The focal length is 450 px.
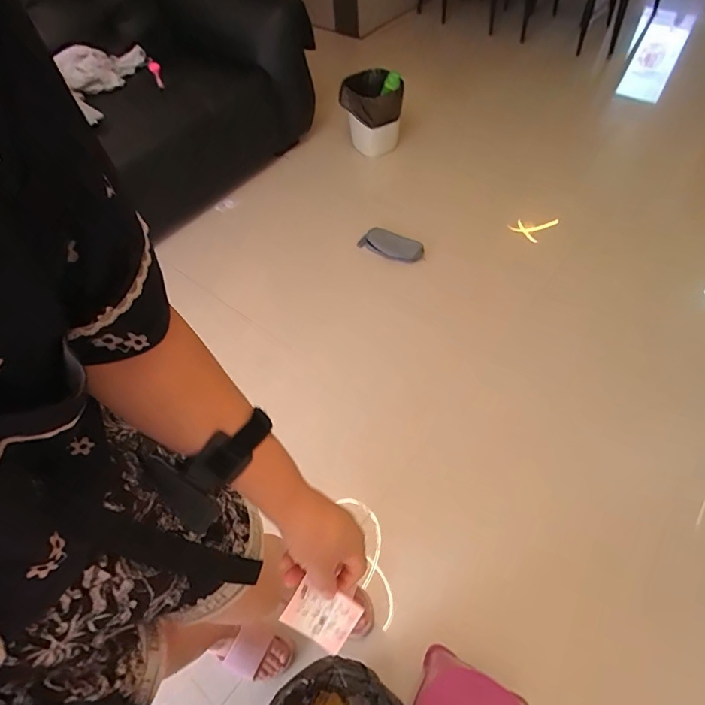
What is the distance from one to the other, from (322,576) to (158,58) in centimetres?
247.0

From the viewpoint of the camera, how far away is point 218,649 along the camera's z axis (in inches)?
39.60

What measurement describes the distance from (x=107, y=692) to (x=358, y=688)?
1.632 feet

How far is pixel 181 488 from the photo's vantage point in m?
0.368

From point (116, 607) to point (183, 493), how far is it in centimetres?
11.3

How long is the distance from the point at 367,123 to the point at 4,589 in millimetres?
2248

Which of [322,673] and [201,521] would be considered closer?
[201,521]

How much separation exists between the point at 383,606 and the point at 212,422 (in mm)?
1918

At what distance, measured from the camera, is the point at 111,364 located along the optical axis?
314mm

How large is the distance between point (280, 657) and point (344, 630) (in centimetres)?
73.1

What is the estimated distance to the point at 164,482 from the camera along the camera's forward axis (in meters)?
0.369

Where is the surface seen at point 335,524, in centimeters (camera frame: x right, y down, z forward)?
(-1.5, 15.5, 40.8)

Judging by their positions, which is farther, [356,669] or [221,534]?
[356,669]

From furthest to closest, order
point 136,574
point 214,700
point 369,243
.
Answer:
point 369,243, point 214,700, point 136,574

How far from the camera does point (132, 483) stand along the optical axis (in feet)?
1.291

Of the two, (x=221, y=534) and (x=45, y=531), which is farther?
(x=221, y=534)

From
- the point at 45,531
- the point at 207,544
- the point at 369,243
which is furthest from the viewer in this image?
the point at 369,243

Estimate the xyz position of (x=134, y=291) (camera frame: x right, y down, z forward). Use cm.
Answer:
(-13.7, -3.9, 28.6)

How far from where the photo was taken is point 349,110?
2118 mm

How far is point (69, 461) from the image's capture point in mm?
339

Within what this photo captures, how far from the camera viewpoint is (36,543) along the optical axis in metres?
0.271

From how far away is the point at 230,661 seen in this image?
100.5 centimetres

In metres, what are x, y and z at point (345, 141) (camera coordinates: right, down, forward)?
(-0.036, -1.060, 2.279)
